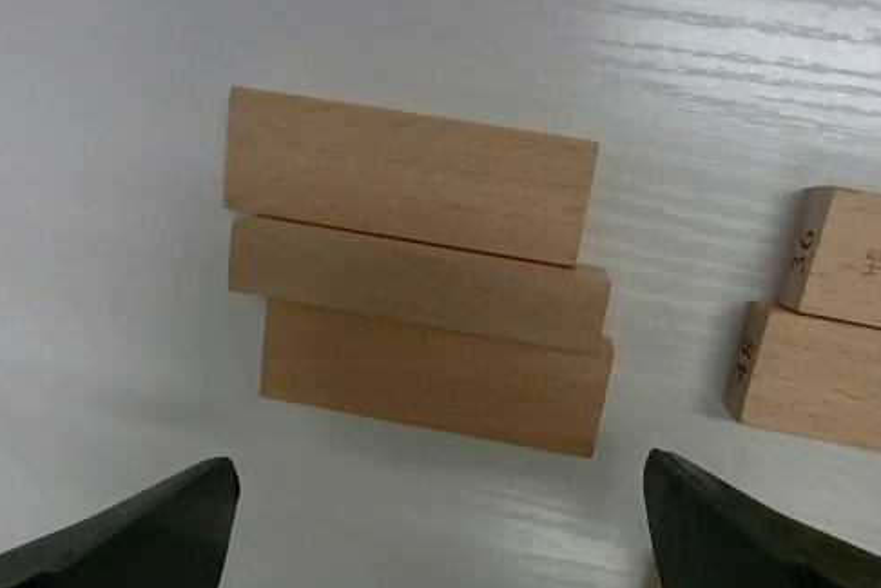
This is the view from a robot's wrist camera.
<question>What depth would a depth sensor at the camera report for the light-tan wood block at 381,369?</question>
<answer>15.6 cm</answer>
<question>Sideways, where's the long block at 878,260 compared to the fingertips?</question>
<answer>right by 8.6 cm</answer>
<question>Identify whether the light-tan wood block at 381,369 is left or right of the gripper in the image.</question>
<answer>left</answer>
<question>What's the approach-axis offset to the long block at 878,260 from the fingertips?</question>
<answer>2.5 cm</answer>
